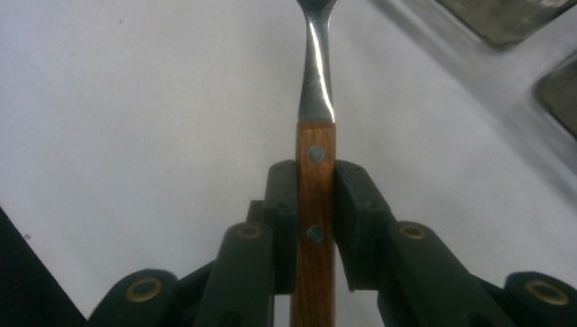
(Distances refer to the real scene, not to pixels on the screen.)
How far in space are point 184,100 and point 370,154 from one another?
0.101 meters

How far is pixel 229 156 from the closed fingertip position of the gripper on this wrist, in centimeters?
5.6

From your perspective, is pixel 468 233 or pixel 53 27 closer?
pixel 468 233

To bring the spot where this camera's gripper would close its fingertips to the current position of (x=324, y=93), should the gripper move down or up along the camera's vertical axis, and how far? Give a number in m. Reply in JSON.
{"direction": "up", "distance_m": 0.027}

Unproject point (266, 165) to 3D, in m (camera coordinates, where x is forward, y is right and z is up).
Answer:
(0.150, -0.011, -0.001)

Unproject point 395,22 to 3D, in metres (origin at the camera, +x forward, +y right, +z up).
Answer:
(0.157, 0.057, 0.075)

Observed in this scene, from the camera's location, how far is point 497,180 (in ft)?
0.476

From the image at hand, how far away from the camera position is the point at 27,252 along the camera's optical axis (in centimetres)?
14.8

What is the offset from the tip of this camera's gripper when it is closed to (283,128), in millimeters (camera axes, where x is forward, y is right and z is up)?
(40, -11, 24)

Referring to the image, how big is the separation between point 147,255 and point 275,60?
119 mm

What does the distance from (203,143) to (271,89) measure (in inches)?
1.78

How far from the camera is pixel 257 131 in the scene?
0.500 feet

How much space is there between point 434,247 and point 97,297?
0.516 ft

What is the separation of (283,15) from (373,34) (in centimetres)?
4.9

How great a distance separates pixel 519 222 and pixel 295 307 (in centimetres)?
12.5

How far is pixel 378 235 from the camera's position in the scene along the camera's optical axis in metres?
0.070

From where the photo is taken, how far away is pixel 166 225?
0.486 ft

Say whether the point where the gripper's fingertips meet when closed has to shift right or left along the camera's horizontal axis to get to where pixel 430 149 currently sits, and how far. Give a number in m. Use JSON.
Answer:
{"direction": "right", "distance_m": 0.063}

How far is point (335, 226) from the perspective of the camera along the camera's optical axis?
0.085m

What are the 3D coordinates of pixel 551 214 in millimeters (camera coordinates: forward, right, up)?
(142, 127, -25)

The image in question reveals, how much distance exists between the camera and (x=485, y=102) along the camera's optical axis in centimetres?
15.0

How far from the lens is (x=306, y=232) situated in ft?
0.276

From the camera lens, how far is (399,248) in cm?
6.2
